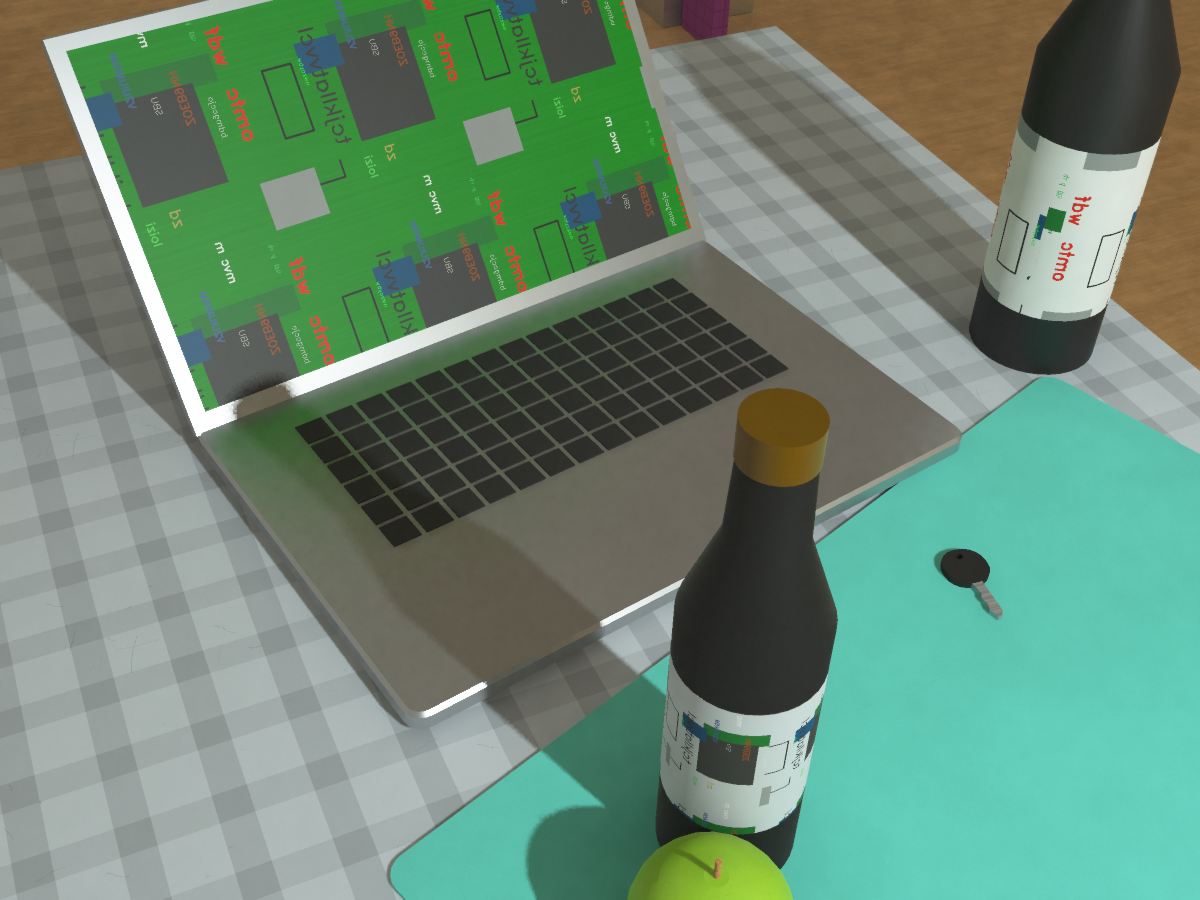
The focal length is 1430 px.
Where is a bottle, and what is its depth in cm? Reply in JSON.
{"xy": [752, 641], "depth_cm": 49.9}
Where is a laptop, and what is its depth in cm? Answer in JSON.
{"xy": [452, 315], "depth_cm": 85.5}
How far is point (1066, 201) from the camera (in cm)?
78.8
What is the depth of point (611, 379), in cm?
82.8
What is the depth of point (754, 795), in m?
0.55
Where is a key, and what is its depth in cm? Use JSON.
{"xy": [970, 575], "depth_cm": 72.9}
